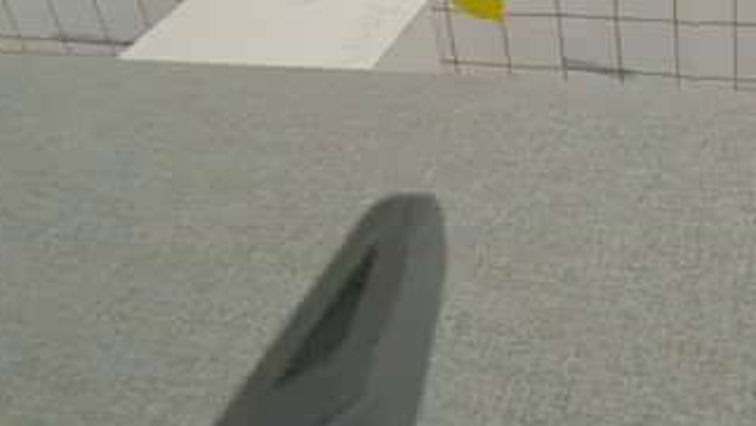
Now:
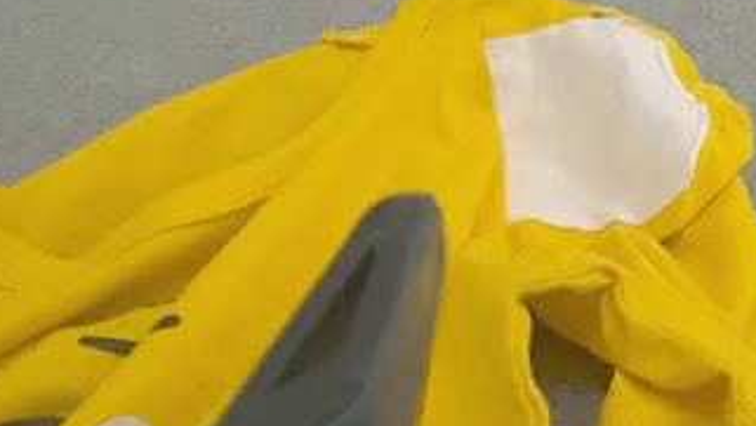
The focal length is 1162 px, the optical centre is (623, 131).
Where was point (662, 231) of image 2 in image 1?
out of view
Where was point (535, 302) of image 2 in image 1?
out of view
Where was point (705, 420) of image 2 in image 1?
out of view
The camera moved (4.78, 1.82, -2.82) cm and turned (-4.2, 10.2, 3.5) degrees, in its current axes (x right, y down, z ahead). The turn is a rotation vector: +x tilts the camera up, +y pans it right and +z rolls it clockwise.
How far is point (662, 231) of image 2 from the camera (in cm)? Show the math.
Same point in image 1: out of view, so can't triangulate
Depth ≈ 27.5 cm
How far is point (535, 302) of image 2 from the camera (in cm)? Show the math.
Same point in image 1: out of view, so can't triangulate
Depth ≈ 24.1 cm
